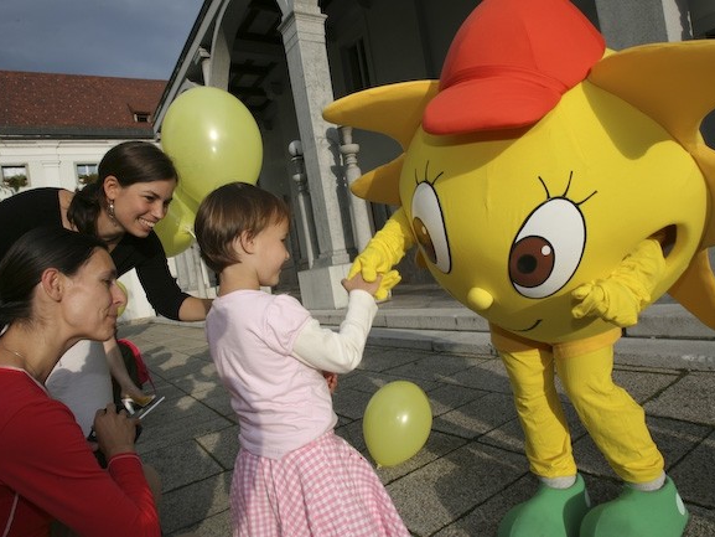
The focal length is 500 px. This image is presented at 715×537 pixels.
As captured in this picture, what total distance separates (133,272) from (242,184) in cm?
1951

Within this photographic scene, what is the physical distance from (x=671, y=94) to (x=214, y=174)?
7.43 ft

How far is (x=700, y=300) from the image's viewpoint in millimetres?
1953

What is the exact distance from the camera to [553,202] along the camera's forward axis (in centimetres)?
146

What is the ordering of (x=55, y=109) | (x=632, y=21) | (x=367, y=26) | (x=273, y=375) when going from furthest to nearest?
(x=55, y=109)
(x=367, y=26)
(x=632, y=21)
(x=273, y=375)

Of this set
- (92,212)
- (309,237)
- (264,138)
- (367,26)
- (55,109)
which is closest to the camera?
(92,212)

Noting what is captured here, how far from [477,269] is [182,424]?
10.5 ft

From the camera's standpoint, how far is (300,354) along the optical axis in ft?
4.55

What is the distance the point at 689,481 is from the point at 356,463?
1420 mm

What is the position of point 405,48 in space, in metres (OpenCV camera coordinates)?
(0.91, -4.16, 9.51)

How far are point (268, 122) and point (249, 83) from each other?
1.52 metres

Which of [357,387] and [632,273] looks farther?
[357,387]

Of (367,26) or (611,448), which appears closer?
(611,448)

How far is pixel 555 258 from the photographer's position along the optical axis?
4.87 feet

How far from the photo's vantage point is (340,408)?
3.63 meters

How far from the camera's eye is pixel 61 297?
1.39m

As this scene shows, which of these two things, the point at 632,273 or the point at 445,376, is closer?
the point at 632,273

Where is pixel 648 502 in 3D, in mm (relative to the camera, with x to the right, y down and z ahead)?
(907, 730, 1574)

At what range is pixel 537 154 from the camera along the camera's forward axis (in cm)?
146

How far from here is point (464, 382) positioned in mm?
3701

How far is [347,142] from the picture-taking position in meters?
7.11

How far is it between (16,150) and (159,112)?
27.3ft

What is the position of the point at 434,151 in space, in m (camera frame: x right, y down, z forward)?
(0.25, -0.39, 1.66)
